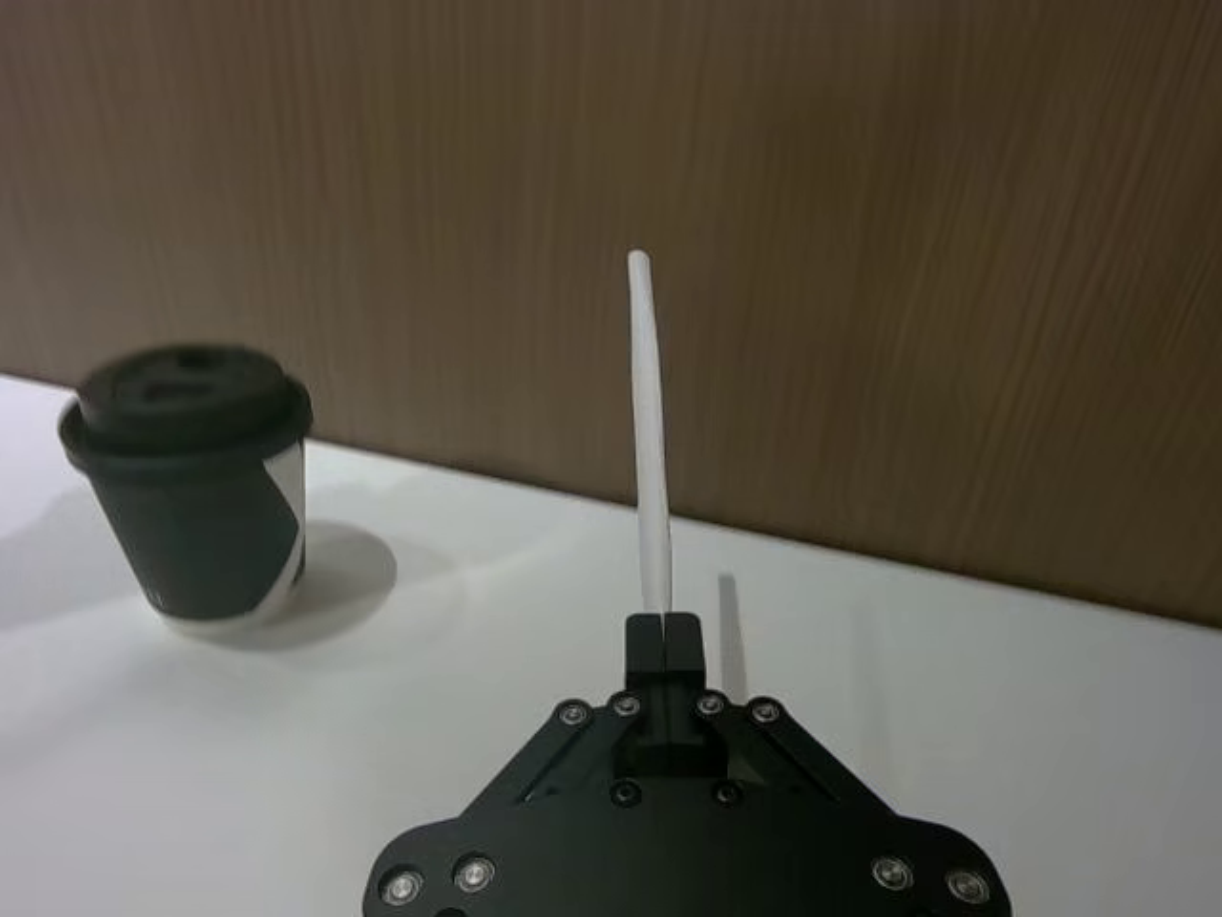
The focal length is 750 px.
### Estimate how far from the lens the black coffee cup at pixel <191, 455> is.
Looks like 266 mm.

